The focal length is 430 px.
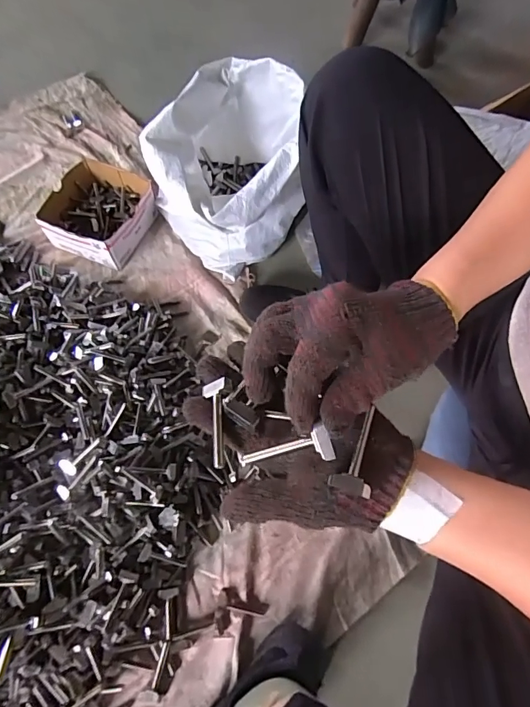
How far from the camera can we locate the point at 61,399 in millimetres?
634

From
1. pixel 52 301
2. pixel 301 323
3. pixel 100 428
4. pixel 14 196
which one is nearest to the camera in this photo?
pixel 301 323

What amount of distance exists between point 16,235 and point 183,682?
716 mm

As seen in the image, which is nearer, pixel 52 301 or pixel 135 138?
pixel 52 301

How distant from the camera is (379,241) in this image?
42.7 cm

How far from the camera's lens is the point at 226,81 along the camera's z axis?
0.620 metres

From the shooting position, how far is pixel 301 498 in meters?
0.289

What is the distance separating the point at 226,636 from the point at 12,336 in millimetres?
499

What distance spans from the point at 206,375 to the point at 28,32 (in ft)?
3.744

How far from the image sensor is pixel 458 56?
995 mm

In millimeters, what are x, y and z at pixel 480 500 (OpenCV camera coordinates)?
(140, 93, 279)

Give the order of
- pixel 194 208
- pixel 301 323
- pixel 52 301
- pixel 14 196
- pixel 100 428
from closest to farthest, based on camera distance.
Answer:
pixel 301 323 < pixel 194 208 < pixel 100 428 < pixel 52 301 < pixel 14 196

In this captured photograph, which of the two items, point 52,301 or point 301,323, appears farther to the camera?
point 52,301

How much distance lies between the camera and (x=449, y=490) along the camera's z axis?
0.929ft

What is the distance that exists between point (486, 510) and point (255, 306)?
0.482m

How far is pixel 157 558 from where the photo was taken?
0.574 meters

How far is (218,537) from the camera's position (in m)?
0.611

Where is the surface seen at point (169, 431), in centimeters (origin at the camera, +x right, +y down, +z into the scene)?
(-13.0, 10.3, 62.1)

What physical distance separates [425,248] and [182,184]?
32.7 cm

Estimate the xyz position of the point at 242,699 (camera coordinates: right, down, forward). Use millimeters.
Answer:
(-20, 348, 482)

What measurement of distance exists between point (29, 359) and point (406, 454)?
0.566 meters

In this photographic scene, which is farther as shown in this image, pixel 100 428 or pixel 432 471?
pixel 100 428

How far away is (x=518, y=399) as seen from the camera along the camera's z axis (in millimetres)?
328
